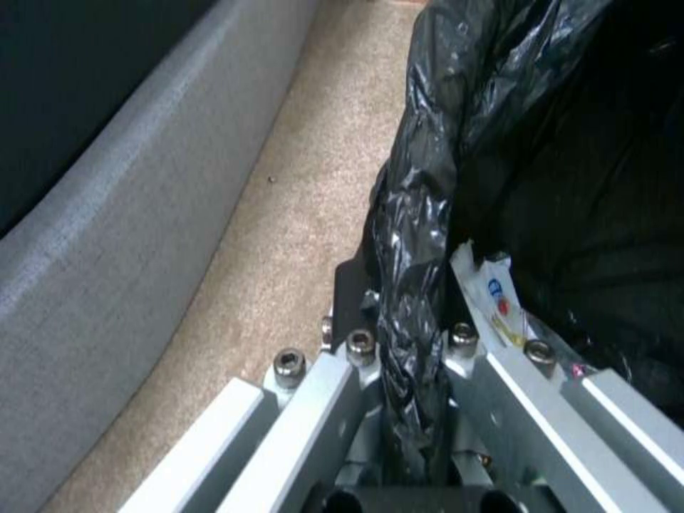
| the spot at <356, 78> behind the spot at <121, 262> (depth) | 301mm |
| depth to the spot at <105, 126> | 325mm |
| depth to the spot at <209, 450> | 66mm |
